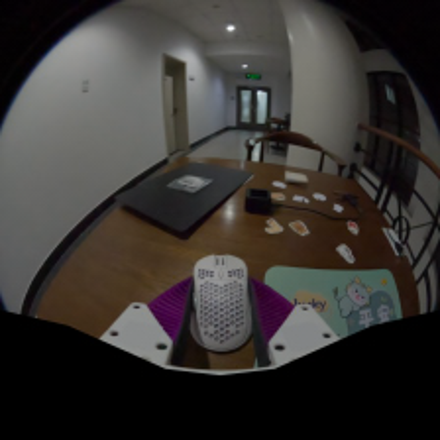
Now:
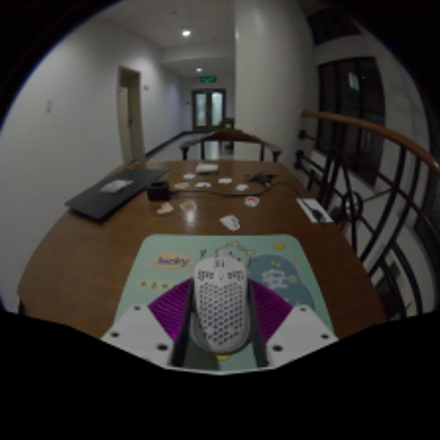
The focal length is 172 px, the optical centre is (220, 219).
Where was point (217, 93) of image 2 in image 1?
[262, 91]
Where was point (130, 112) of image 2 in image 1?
[175, 102]
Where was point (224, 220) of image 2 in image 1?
[340, 250]
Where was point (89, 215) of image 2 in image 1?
[163, 221]
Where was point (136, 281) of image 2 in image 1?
hidden
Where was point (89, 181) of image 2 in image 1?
[130, 167]
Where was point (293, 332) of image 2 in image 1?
on the gripper
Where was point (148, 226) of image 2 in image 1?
[262, 252]
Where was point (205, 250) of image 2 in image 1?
[336, 288]
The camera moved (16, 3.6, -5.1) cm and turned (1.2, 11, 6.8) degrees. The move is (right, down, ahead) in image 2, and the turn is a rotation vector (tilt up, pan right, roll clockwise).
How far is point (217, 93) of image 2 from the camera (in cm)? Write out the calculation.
Same point in image 1: (262, 91)
Lens distortion: too large to triangulate
Depth ≈ 549.0 cm
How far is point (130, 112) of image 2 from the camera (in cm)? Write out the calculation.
Same point in image 1: (175, 102)
Lens distortion: too large to triangulate
Depth ≈ 288.8 cm
